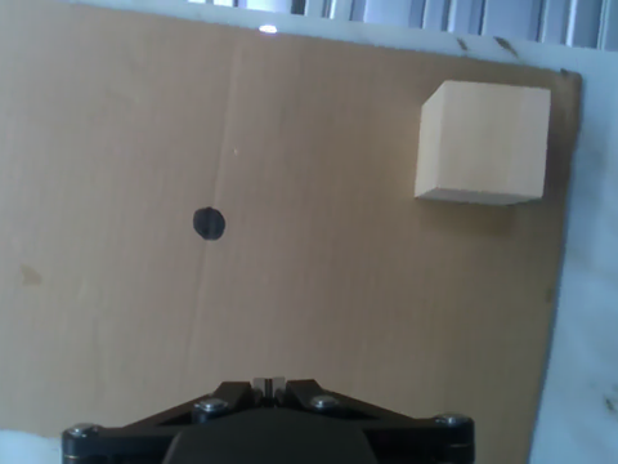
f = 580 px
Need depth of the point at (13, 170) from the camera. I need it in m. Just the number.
0.376
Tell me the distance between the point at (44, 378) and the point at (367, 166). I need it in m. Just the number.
0.253
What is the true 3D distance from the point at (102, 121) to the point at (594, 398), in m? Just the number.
0.369
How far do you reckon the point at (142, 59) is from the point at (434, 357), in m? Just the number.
0.273
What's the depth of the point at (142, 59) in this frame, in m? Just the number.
0.380
